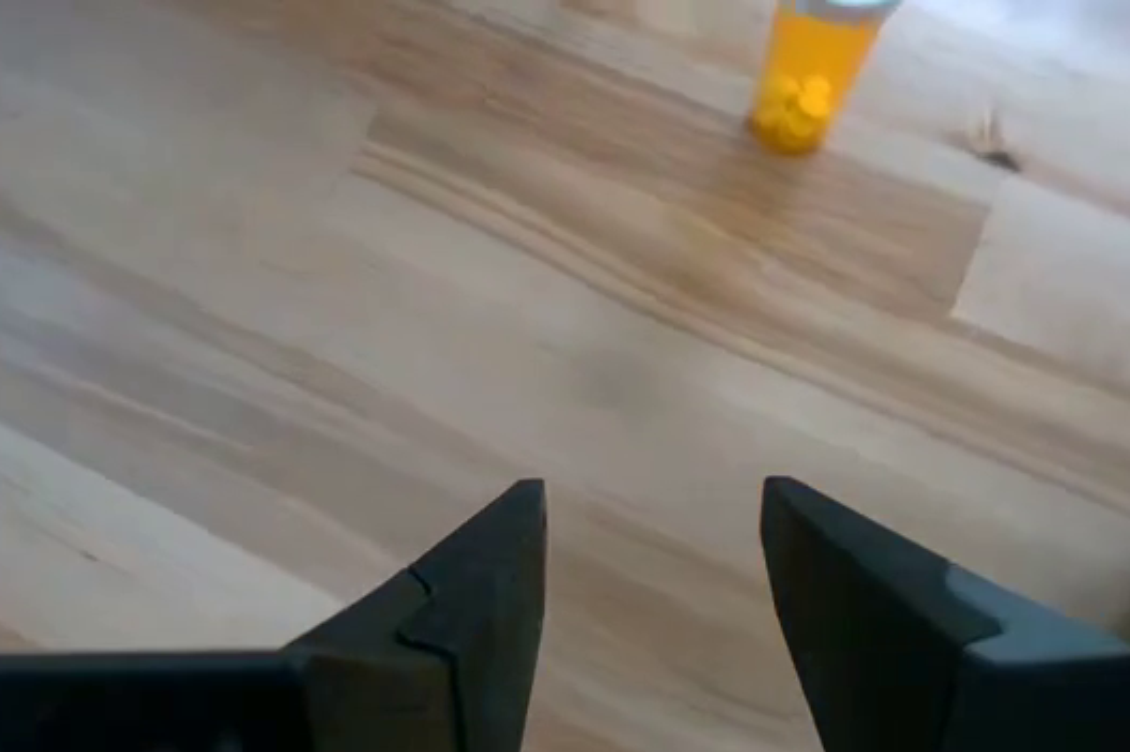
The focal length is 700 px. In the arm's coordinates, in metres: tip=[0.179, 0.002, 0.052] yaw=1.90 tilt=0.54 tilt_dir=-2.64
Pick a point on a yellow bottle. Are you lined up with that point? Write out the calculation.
Yellow bottle: at (803, 118)
Going straight down, the gripper lands at: (669, 504)
Error right in the picture ≈ 0.037 m
Error up in the picture ≈ 0.098 m
Picture right, in the arm's axes = (cos(yaw), sin(yaw)) = (cos(1.90), sin(1.90)) = (-0.323, 0.946)
Picture up, in the arm's axes = (-sin(yaw), cos(yaw)) = (-0.946, -0.323)
Move = error right × picture right + error up × picture up = 0.037 × (-0.323, 0.946) + 0.098 × (-0.946, -0.323) = (-0.105, 0.003) m
Goal = tip + move = (0.179, 0.002) + (-0.105, 0.003) = (0.074, 0.005) m
Length of the move = √((-0.105)² + 0.003²) = 0.105 m
Lined up (within 0.02 m)? 0.105 ≥ 0.02, so no
